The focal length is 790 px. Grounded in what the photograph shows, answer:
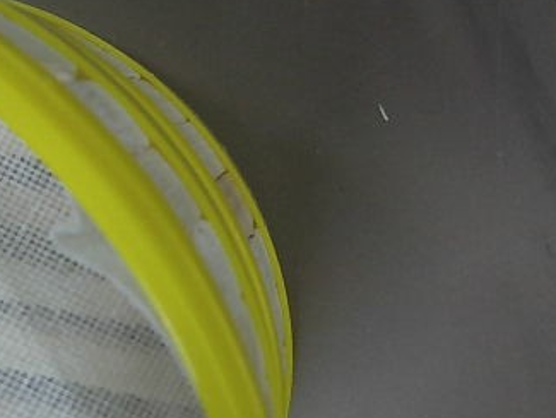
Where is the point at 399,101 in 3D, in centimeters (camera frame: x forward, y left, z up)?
(23.6, -3.5, 3.1)

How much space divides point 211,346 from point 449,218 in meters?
0.135

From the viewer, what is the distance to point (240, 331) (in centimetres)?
13.0

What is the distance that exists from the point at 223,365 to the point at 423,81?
0.453ft

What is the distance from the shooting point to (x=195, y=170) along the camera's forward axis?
16.9 centimetres

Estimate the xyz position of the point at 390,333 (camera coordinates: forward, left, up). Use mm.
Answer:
(245, -34, -38)

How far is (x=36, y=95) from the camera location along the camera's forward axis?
0.114 metres

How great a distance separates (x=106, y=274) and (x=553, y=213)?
0.470 feet

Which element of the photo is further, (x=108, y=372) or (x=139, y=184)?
(x=108, y=372)

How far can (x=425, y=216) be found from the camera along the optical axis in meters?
0.240

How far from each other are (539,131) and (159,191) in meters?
0.148

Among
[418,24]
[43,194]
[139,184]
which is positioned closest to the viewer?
[139,184]

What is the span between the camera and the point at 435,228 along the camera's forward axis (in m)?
0.241

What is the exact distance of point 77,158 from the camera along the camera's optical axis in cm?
11.4

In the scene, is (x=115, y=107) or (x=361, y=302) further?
(x=361, y=302)

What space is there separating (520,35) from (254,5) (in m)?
0.077

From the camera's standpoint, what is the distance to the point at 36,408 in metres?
0.160

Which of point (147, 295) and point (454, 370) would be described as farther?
point (454, 370)

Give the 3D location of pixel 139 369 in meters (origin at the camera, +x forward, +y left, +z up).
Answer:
(0.158, 0.028, -0.032)

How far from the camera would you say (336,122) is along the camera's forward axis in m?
0.237

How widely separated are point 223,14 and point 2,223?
10.7cm

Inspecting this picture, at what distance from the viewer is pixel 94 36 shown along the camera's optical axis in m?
0.230

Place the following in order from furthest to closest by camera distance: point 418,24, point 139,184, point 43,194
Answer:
point 418,24
point 43,194
point 139,184
